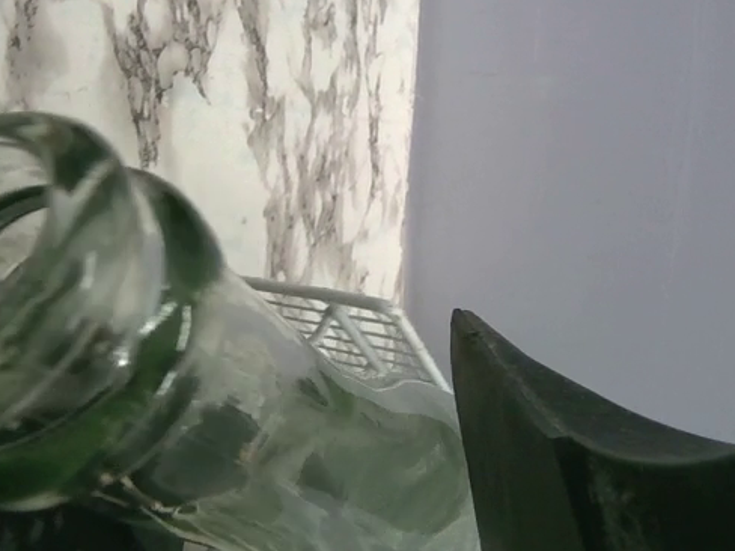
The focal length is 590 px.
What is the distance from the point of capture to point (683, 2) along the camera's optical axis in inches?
18.11

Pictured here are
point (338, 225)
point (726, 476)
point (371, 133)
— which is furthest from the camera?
point (371, 133)

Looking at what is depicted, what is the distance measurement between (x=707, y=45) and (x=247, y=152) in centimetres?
37.6

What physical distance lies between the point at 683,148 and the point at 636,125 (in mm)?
41

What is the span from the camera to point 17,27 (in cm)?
20.7

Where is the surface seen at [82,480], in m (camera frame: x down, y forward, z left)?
(0.026, 0.076, 0.037)

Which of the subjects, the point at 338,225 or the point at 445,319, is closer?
the point at 338,225

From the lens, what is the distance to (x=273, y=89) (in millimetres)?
352

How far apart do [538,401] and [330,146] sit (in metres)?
0.359

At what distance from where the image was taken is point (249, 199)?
13.63 inches

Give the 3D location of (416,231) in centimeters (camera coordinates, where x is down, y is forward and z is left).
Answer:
(-4.5, 59.4, -4.9)

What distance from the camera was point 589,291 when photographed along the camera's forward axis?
0.537 metres

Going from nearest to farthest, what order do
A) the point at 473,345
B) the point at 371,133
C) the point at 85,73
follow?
the point at 473,345
the point at 85,73
the point at 371,133

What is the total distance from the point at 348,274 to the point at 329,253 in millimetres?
40

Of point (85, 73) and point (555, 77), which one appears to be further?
point (555, 77)

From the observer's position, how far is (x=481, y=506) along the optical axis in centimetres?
11.5

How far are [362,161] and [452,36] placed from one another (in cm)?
16.8

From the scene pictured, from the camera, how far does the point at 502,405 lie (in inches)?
3.81

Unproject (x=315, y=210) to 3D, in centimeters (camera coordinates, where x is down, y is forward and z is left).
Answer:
(-4.7, 41.7, 3.7)

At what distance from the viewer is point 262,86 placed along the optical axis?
0.343 meters

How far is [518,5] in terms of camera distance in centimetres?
51.1

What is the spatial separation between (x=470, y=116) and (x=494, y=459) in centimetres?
48.6

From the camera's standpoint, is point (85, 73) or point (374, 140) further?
point (374, 140)
